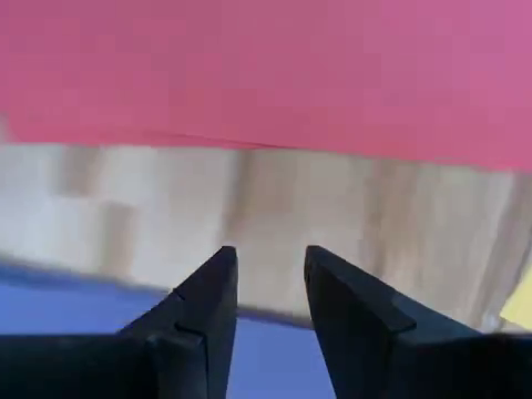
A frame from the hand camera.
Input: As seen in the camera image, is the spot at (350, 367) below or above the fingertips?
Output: Below.
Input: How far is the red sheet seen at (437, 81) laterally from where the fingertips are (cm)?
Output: Right 7.9 cm.
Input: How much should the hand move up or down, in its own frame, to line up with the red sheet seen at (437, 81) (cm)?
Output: Up 5.2 cm.
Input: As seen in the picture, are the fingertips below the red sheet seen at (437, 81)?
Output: Yes.
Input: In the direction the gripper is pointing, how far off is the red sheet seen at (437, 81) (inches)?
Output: About 3.0 in.
